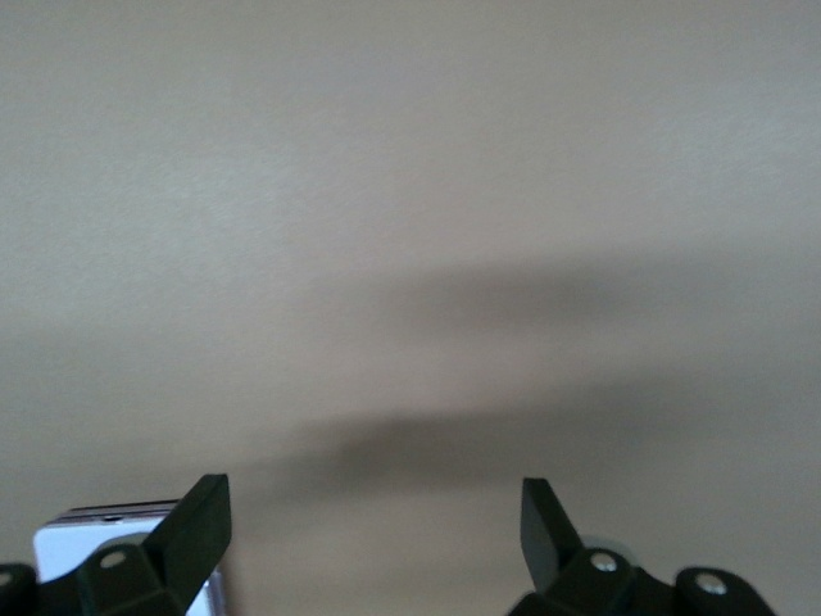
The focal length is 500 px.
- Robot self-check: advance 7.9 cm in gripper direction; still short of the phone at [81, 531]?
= No.
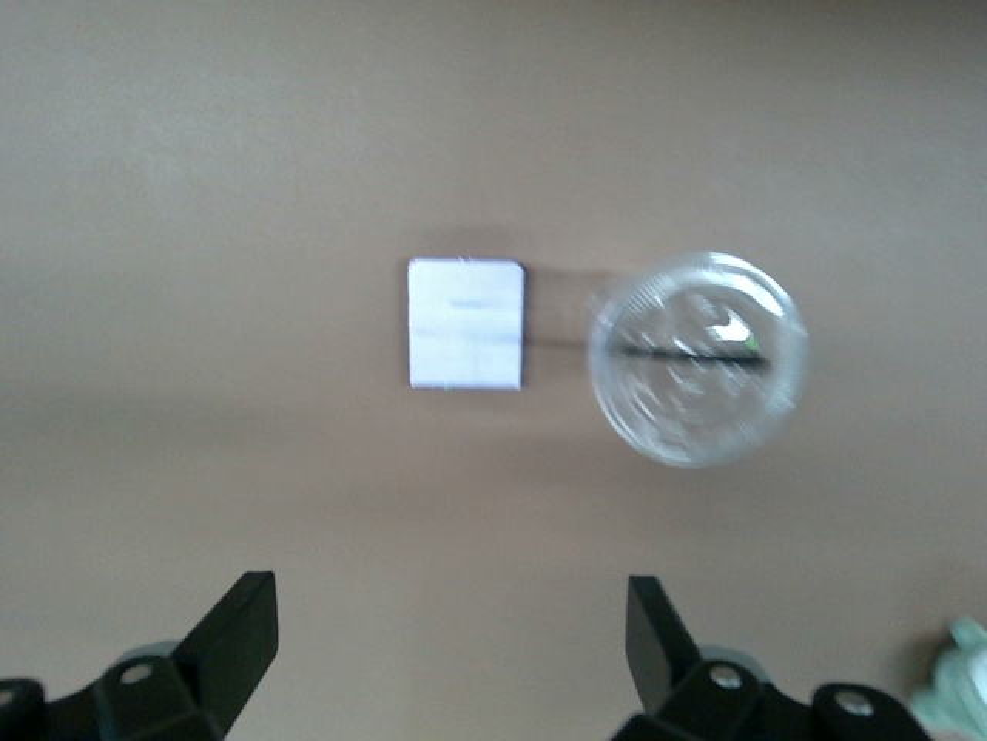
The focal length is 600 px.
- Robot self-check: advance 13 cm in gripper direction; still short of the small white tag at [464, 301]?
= Yes.
